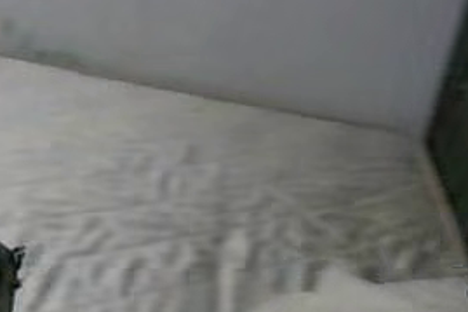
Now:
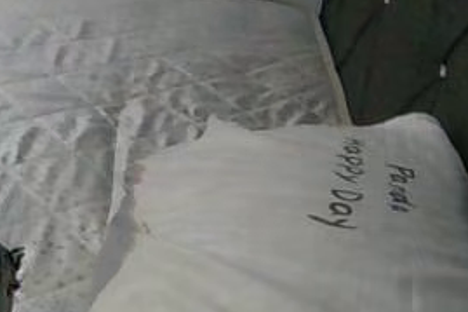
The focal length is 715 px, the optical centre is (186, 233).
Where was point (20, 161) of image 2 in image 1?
[123, 295]
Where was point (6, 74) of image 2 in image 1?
[111, 199]
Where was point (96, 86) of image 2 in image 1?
[200, 215]
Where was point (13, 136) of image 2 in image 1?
[116, 267]
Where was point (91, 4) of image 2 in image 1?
[195, 128]
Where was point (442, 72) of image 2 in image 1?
out of view
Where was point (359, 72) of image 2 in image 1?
out of view
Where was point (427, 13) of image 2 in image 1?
out of view
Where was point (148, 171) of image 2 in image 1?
out of view
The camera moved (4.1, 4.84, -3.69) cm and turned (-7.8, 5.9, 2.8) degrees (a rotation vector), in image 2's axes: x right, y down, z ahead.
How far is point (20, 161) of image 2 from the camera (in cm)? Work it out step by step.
Match in image 1: (123, 295)
Lens distortion: small
Corrected for the turn = (123, 295) rotated by (7.8, -5.9, -2.8) degrees = (49, 202)
Disparity in y = 202 − 161 = 41 px
Pixels from centre = 202 − 233 = -31 px
Depth = (focal length × move down − pixels from centre × move ahead) ÷ disparity = (715 × 4.84 − (-31) × (-3.69)) ÷ 41 = (3460.6 − 114.39) ÷ 41 = 3346.21 ÷ 41 = 81.6 cm
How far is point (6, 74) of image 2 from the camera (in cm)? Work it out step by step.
Match in image 1: (111, 199)
Lens distortion: small
Corrected for the turn = (111, 199) rotated by (7.8, -5.9, -2.8) degrees = (30, 104)
Disparity in y = 104 − 74 = 30 px
Pixels from centre = 104 − 233 = -129 px
Depth = (focal length × move down − pixels from centre × move ahead) ÷ disparity = (715 × 4.84 − (-129) × (-3.69)) ÷ 30 = (3460.6 − 476.01) ÷ 30 = 2984.59 ÷ 30 = 99.5 cm
